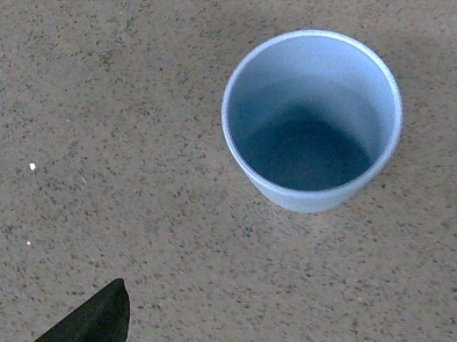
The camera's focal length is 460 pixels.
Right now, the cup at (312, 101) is 17.8 centimetres from the gripper tips.
